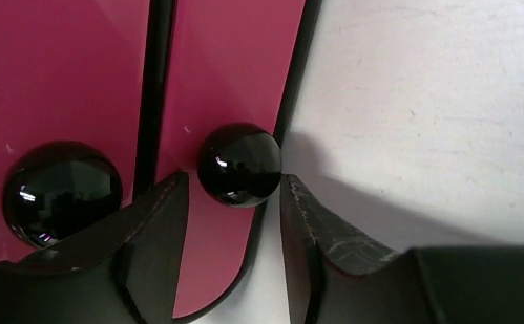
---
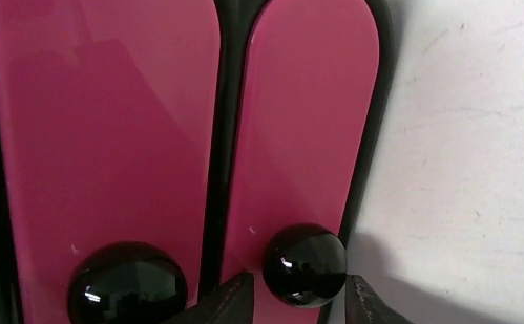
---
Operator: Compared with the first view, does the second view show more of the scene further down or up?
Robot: up
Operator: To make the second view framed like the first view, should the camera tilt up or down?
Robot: down
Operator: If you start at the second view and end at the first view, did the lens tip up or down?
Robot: down
